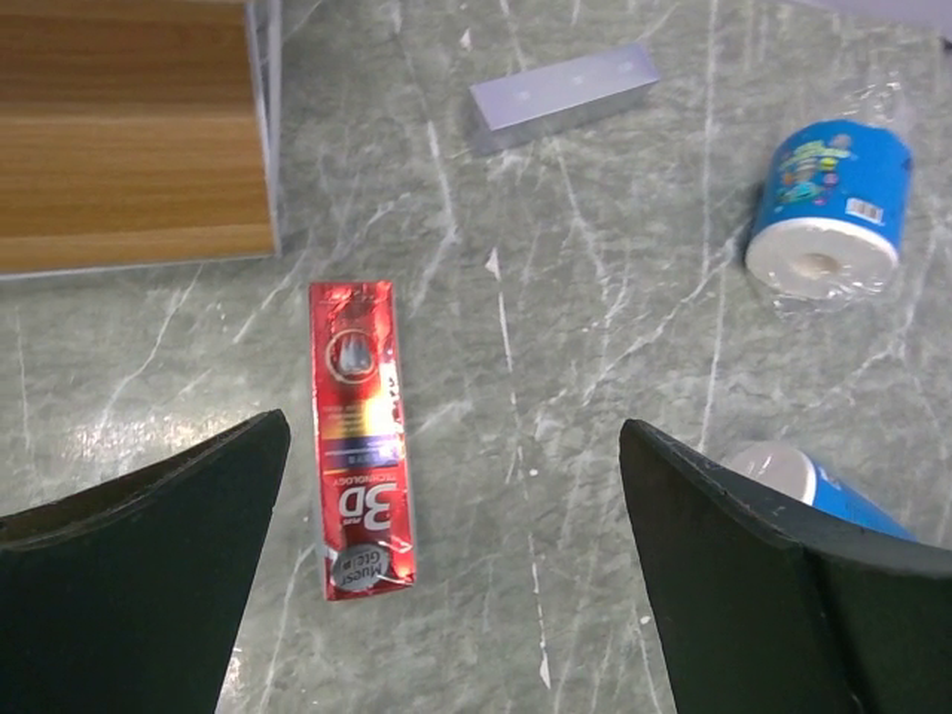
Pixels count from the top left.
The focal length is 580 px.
Turned upside down, would this picture show the grey bar on the gripper's right?
No.
If the grey bar were removed, would the number of items to the left of the gripper, from the camera's view, go down?
No.
